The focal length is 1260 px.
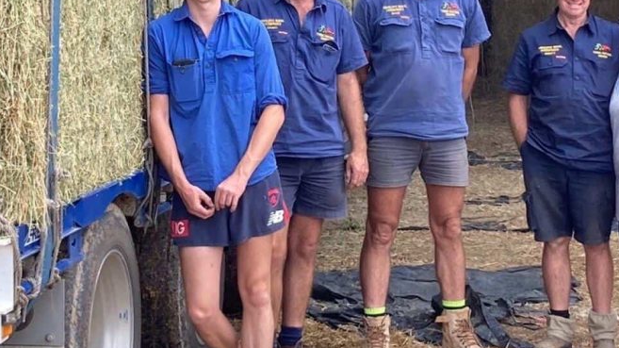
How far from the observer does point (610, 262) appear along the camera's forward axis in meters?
5.80

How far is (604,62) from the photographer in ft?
18.5

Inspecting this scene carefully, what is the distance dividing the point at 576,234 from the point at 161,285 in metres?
1.94

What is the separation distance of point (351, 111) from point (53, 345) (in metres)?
1.95

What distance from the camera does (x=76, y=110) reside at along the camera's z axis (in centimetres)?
379

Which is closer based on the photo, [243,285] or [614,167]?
[243,285]

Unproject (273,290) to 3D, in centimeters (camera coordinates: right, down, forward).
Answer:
(-15, 49, 523)

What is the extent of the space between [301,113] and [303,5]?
46cm

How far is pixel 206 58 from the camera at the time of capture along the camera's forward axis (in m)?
4.40

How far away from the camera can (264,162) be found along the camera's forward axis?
14.9 ft

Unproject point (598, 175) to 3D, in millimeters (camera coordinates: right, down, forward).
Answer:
(1288, 8, 5640)

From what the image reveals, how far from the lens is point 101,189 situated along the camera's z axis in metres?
4.08

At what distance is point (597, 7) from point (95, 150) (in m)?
17.4

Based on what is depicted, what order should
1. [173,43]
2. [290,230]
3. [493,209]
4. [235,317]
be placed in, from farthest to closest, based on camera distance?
[493,209] → [235,317] → [290,230] → [173,43]

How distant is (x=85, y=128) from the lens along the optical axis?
12.7 ft

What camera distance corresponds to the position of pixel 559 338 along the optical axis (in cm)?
592

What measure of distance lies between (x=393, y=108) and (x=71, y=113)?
2082mm

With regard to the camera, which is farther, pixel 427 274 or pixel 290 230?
pixel 427 274

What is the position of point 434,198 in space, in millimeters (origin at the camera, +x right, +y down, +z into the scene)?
(564, 110, 5686)

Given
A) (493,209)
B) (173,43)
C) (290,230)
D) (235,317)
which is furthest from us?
(493,209)

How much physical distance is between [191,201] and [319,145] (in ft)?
3.27

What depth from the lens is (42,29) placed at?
135 inches

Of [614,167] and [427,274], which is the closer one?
[614,167]
